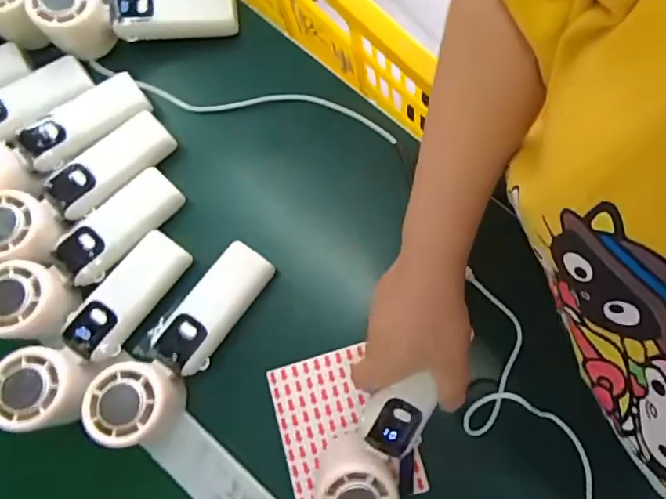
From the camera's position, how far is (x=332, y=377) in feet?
1.398

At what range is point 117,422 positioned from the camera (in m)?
0.390

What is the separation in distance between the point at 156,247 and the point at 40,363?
112mm

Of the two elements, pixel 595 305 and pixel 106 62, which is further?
pixel 106 62

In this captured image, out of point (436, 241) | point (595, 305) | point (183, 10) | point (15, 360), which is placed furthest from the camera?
point (183, 10)

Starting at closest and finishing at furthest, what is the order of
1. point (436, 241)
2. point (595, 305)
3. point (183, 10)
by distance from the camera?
point (595, 305) < point (436, 241) < point (183, 10)

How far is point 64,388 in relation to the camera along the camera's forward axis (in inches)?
16.02

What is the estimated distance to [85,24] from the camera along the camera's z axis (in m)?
0.459

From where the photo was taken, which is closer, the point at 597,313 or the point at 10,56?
the point at 597,313

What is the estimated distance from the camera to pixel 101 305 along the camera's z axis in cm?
42.6

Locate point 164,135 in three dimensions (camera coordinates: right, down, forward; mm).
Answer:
(-144, -101, 461)

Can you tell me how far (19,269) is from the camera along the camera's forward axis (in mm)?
418

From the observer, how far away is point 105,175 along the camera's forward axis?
0.450m

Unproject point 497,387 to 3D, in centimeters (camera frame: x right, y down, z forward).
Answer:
(13.2, 10.8, 39.9)

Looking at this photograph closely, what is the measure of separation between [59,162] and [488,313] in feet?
1.242

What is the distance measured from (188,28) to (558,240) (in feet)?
1.321

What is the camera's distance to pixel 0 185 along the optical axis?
439mm

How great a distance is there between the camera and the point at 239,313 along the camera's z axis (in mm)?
425

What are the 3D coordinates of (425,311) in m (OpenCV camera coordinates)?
(0.061, 0.040, 0.331)

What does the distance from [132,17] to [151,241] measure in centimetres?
20.2

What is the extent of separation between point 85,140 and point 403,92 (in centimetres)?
28.2

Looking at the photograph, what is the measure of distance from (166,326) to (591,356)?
0.308 meters
